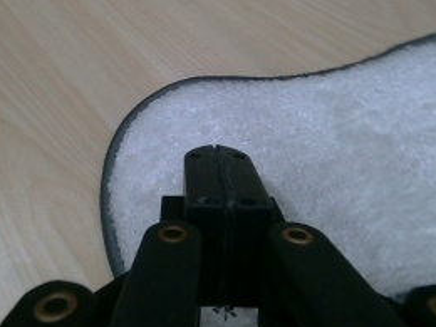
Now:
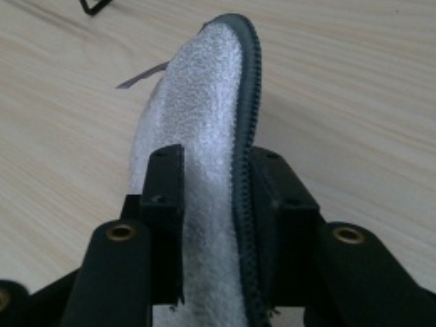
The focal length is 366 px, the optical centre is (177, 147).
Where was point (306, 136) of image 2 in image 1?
out of view
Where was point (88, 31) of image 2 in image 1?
out of view
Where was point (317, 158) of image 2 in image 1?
out of view
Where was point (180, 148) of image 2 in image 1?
moved
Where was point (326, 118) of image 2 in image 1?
out of view
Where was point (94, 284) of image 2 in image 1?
on the gripper
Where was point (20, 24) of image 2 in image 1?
out of view
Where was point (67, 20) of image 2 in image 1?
out of view
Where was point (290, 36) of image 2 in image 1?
out of view
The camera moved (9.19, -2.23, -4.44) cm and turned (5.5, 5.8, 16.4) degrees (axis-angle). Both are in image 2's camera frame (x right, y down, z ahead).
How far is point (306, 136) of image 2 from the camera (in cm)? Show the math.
Same point in image 1: out of view, so can't triangulate
Depth ≈ 18.6 cm
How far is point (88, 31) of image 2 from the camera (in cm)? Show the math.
Same point in image 1: out of view, so can't triangulate
Depth ≈ 25.1 cm
